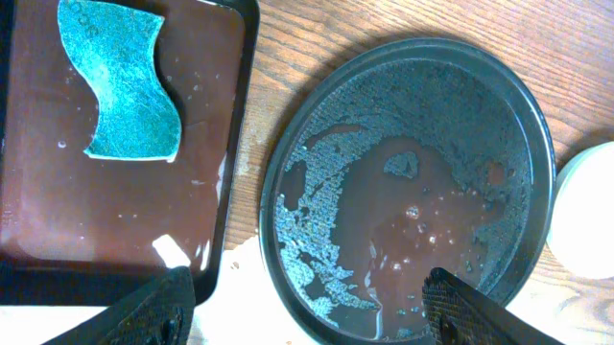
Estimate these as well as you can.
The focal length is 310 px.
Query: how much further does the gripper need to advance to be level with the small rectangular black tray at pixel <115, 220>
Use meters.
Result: ~0.157 meters
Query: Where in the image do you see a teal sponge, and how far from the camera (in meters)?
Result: <125, 81>, 0.236 meters
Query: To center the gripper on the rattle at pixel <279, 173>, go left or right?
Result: I'd need a view that shows the rattle, and this one doesn't.
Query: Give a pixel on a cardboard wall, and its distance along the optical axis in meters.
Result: I don't see the cardboard wall anywhere in the frame.
